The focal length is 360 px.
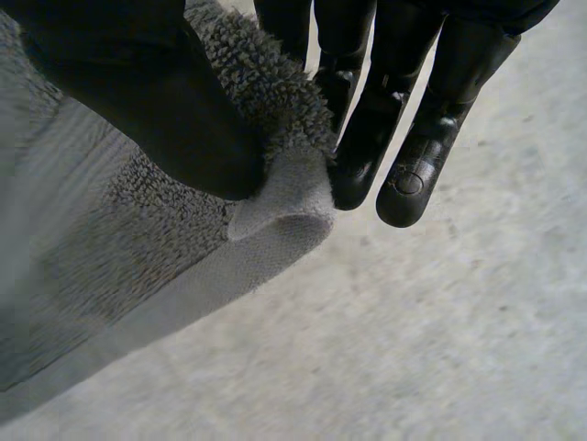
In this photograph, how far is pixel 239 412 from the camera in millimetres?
523

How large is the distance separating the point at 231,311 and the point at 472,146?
486 millimetres

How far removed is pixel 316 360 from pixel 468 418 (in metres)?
0.29

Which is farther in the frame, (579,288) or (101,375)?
(579,288)

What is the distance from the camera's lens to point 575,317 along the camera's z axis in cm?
65.3

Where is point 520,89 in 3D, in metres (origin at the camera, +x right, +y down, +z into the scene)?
(0.407, -0.226, 0.633)

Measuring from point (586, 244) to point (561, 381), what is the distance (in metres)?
0.25

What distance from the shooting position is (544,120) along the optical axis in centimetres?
64.2

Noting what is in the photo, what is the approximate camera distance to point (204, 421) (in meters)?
0.51

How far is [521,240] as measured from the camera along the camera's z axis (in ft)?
2.09

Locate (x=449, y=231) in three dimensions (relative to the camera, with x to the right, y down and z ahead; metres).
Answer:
(0.270, 0.023, 0.611)

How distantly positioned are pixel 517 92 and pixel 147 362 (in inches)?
29.36

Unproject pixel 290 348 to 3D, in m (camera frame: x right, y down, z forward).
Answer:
(0.000, 0.199, 0.548)

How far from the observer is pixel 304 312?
1.826ft

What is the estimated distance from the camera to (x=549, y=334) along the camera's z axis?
643mm

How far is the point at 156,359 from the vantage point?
0.50m

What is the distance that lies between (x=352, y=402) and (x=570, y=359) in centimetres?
42.2

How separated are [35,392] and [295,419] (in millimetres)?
355

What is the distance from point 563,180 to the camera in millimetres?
650
